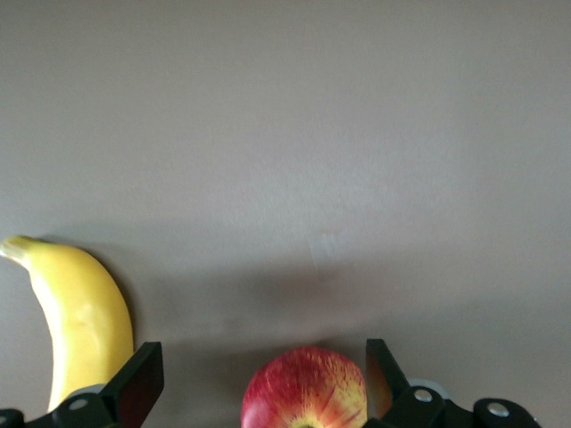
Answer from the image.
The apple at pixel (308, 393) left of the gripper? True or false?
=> False
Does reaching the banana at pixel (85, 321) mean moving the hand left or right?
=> Easy: left.
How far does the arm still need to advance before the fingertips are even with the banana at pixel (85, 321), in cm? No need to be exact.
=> Around 3 cm to go.
